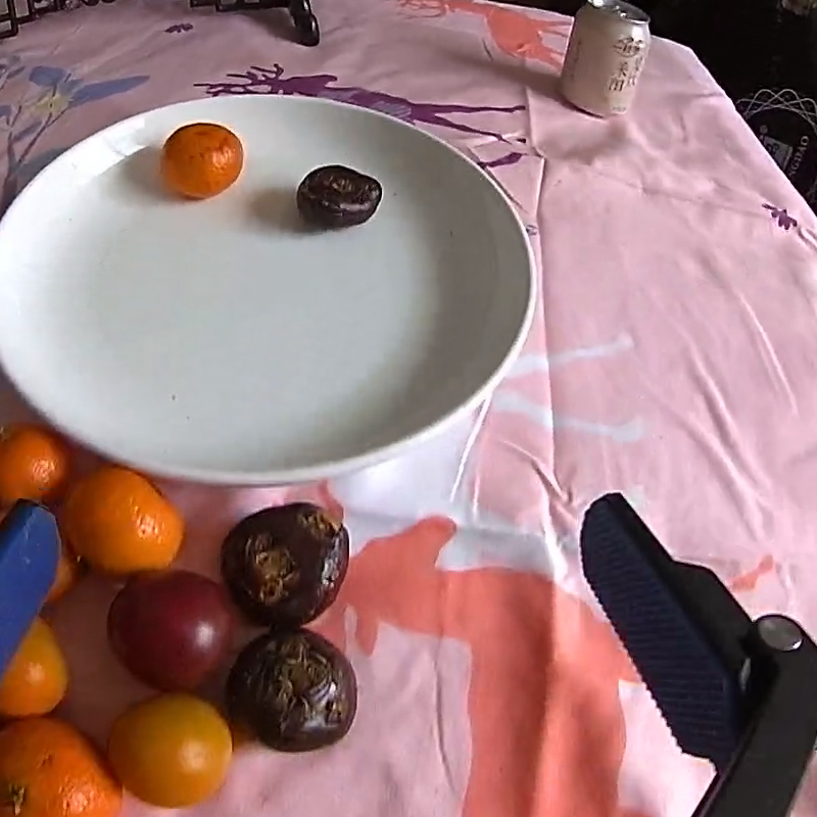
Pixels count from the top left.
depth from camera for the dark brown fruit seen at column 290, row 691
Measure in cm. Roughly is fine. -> Somewhere near 16 cm.
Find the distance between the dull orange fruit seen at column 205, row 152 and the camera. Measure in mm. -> Roughly 315 mm from the viewpoint.
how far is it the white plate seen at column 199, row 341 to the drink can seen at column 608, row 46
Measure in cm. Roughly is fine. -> About 37 cm.
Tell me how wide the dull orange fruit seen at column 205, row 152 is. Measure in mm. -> 44 mm, roughly.
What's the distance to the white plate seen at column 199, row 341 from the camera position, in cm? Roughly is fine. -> Its depth is about 27 cm.
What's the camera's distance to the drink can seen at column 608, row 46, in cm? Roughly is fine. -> Looks like 41 cm.
